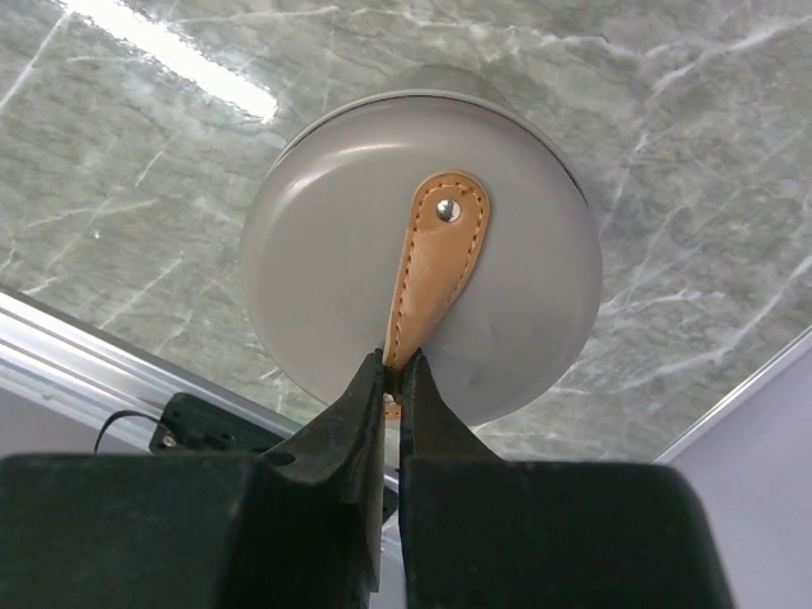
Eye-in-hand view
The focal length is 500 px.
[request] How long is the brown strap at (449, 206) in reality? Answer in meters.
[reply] The estimate for the length of the brown strap at (449, 206) is 0.047 meters.
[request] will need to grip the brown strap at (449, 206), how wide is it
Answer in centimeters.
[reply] In reality, the brown strap at (449, 206) is 1.8 centimeters wide.
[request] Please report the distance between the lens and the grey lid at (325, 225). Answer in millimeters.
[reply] In this image, the depth of the grey lid at (325, 225) is roughly 139 millimeters.
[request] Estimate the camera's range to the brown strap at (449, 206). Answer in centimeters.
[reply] The brown strap at (449, 206) has a depth from the camera of 12.9 centimeters.
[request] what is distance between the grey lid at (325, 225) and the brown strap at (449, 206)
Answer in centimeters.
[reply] distance from the grey lid at (325, 225) to the brown strap at (449, 206) is roughly 3.6 centimeters
